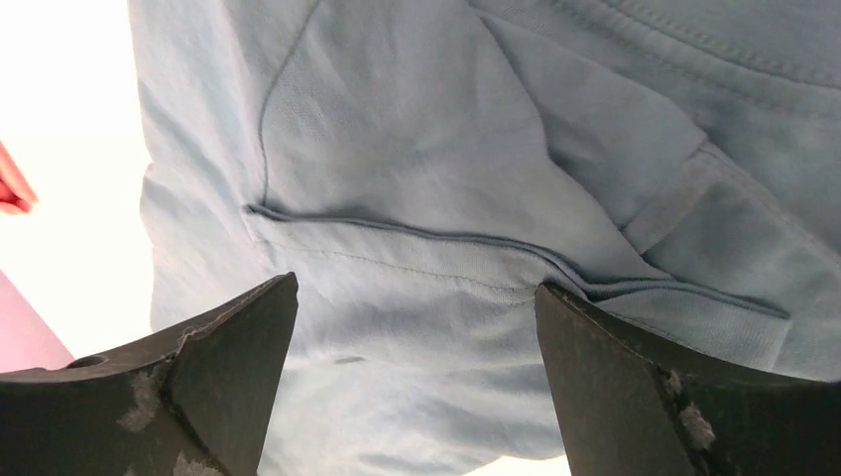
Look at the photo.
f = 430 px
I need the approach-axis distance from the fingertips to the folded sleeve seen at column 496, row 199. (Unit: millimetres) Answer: Around 14mm to go.
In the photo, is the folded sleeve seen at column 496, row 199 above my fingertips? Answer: Yes.
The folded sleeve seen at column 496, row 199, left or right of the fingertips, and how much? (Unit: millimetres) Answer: 26mm to the right or so.
